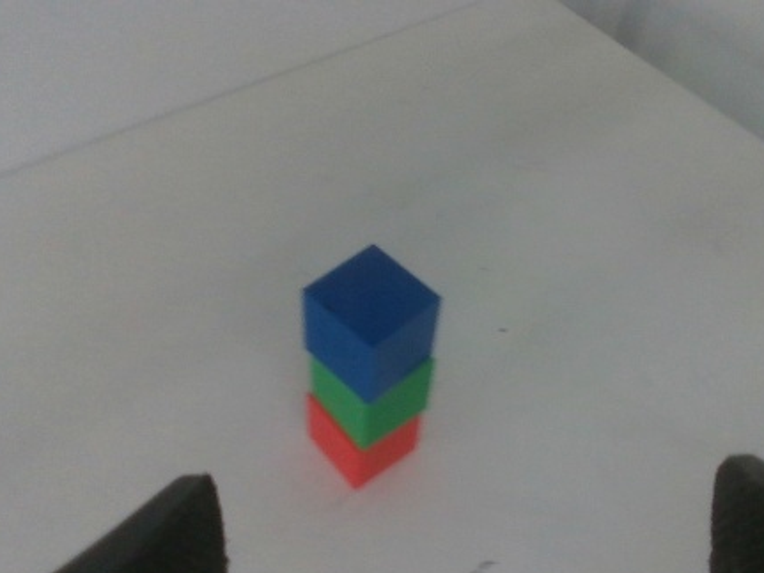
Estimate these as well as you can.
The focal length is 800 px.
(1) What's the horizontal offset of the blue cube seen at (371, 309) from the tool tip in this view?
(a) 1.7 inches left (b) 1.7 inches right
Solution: (a) 1.7 inches left
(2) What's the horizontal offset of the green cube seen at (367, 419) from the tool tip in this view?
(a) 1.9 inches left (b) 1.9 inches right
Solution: (a) 1.9 inches left
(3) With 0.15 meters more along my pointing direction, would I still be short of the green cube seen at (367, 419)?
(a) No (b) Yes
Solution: (b) Yes
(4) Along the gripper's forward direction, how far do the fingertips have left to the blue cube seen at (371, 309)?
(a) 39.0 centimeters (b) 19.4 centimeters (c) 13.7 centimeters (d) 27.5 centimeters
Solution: (d) 27.5 centimeters
